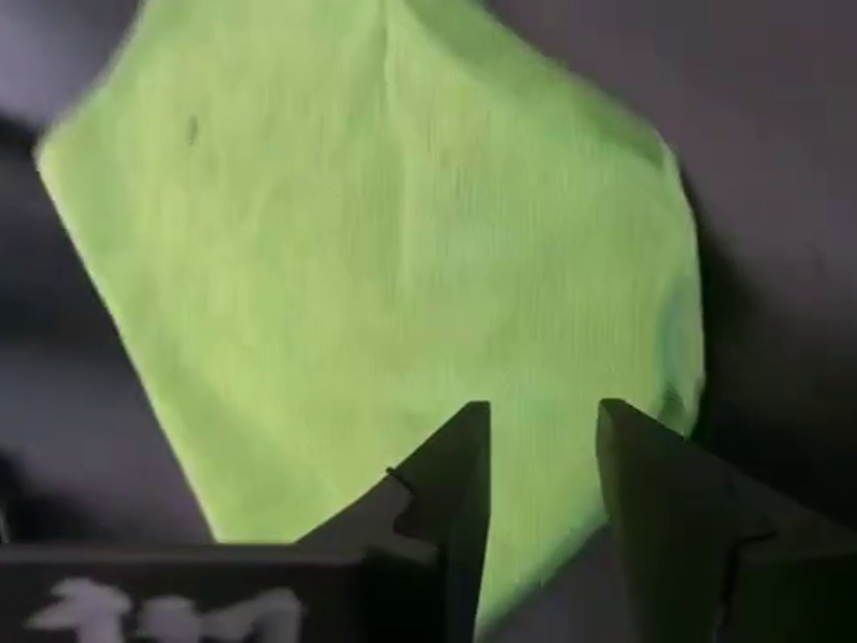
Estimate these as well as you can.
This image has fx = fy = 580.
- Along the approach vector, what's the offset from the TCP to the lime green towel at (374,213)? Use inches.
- 3.9 inches
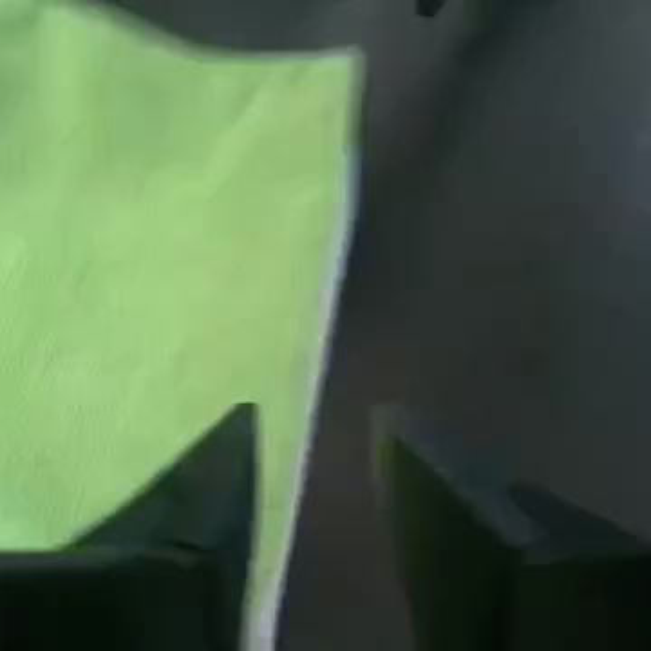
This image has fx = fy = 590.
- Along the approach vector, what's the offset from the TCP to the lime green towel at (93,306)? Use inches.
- 3.6 inches
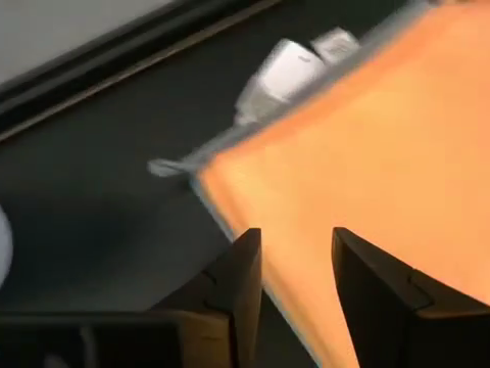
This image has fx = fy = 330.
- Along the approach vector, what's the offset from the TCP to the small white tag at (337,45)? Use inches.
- 6.0 inches
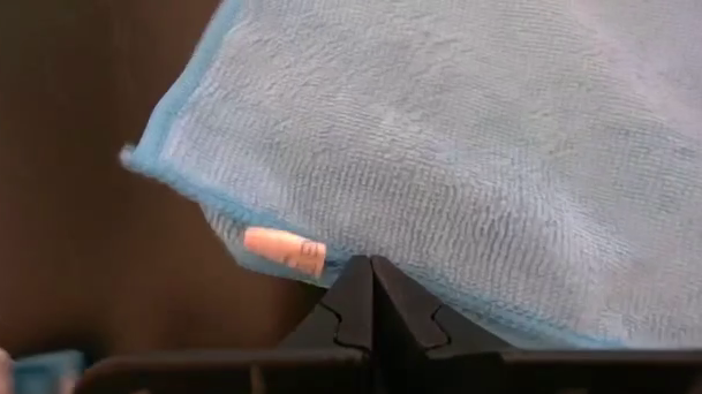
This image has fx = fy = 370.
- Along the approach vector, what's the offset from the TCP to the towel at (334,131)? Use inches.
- 0.7 inches
